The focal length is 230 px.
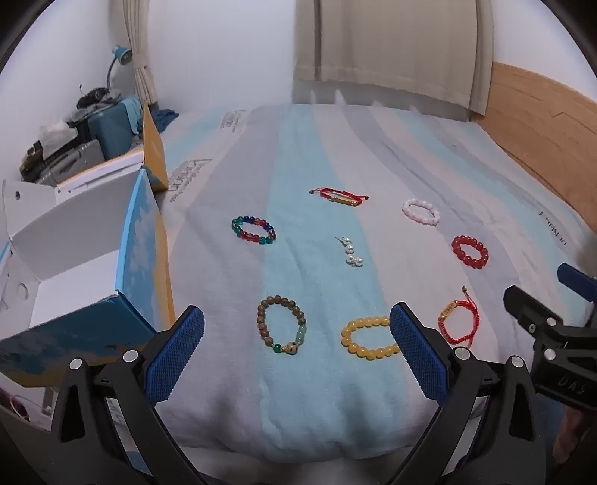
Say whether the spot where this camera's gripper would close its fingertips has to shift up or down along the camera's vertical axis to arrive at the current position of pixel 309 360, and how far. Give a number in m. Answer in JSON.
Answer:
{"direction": "down", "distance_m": 0.077}

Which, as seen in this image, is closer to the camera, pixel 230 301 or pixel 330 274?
pixel 230 301

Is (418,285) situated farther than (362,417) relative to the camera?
Yes

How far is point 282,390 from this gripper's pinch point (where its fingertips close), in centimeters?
11.0

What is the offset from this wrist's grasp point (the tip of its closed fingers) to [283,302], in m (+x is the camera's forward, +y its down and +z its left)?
(0.115, 0.028, 0.015)

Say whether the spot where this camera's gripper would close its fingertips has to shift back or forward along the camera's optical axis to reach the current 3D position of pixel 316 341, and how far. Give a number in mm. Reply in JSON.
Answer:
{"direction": "forward", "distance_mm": 86}

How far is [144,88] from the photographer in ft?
2.731

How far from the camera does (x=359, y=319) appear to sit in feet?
0.763

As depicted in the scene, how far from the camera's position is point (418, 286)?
261mm

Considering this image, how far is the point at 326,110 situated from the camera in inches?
39.50

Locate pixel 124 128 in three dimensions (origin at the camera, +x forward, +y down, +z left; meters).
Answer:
(0.803, -0.591, 0.875)

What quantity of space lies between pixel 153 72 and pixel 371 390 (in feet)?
5.347

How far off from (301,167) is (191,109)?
3.407ft

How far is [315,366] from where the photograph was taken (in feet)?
0.643

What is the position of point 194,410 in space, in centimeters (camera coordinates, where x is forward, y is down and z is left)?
(15.8, 15.5, 9.6)

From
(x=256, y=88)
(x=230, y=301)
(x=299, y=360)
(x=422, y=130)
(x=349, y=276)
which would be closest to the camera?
(x=299, y=360)

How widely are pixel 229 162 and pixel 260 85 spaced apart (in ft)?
2.652

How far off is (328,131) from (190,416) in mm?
892

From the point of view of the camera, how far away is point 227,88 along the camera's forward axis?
102.5 cm

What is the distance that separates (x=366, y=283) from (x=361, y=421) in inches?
6.40

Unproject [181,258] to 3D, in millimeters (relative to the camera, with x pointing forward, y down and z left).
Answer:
(298, 20, 165)

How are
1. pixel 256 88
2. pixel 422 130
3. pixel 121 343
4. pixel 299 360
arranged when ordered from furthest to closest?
pixel 256 88
pixel 422 130
pixel 299 360
pixel 121 343

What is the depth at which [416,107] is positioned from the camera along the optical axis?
1.109 metres

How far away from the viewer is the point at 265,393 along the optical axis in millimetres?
177

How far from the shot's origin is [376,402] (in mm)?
166

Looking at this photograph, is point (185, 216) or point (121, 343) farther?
point (185, 216)

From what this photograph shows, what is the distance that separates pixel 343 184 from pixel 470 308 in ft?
1.097
